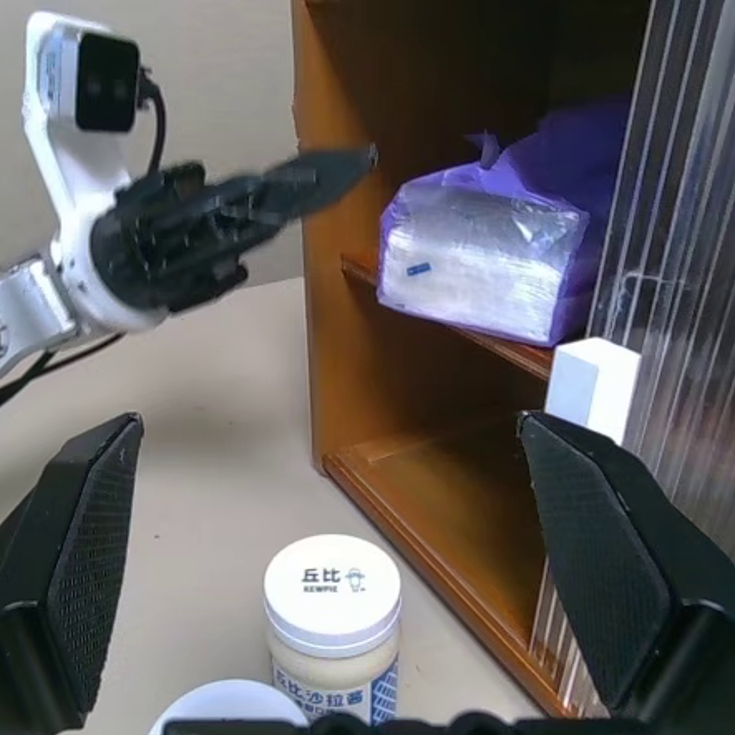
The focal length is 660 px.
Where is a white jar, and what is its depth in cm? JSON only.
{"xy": [332, 588], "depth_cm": 23.6}
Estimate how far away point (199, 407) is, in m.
0.501
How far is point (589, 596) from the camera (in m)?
0.085
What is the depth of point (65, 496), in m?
0.082
